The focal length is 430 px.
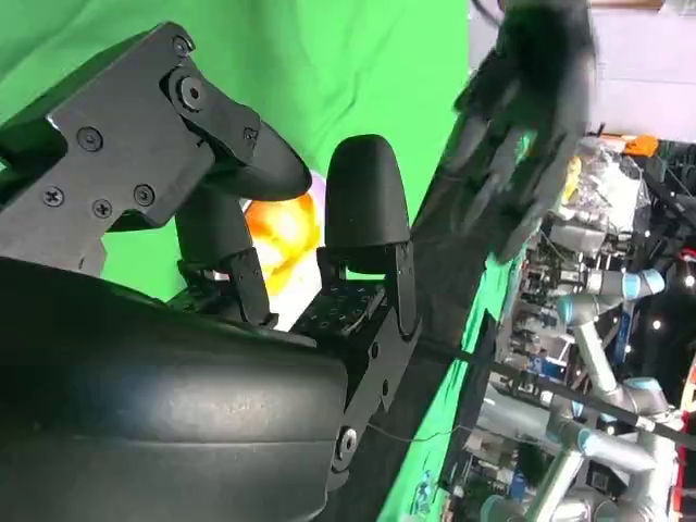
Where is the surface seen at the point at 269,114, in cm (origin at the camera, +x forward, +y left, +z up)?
(35.6, 6.6, 12.1)

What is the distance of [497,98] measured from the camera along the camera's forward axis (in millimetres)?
248

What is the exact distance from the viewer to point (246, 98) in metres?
0.330

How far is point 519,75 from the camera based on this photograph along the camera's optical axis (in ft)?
0.787

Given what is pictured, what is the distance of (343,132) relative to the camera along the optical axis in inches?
18.07

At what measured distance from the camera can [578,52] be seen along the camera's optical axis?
0.220 metres

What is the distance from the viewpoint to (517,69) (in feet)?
0.786

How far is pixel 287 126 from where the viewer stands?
381 mm

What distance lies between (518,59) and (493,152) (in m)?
0.054

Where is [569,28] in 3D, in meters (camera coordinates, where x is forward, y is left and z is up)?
(0.218, -0.114, 0.119)

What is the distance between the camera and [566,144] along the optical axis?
238mm

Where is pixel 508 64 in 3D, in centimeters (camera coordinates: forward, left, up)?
(24.2, -9.2, 11.2)

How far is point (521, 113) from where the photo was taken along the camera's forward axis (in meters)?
0.246
